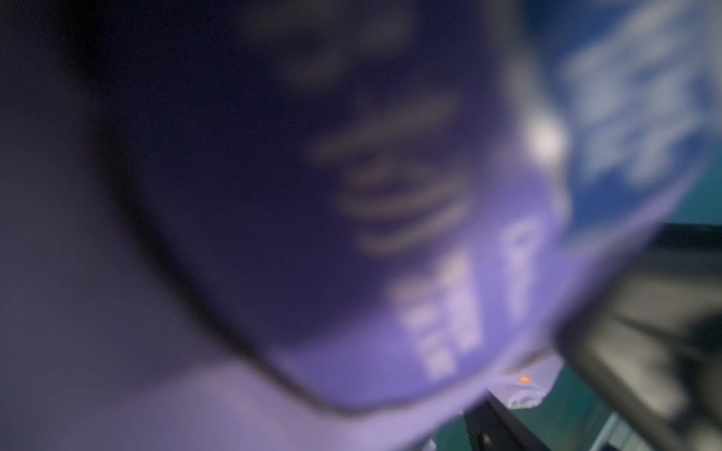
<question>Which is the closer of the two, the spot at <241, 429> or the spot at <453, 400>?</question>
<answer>the spot at <241, 429></answer>
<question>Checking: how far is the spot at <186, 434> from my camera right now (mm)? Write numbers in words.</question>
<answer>fifty-seven millimetres</answer>
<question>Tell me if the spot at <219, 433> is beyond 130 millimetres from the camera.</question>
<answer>no</answer>
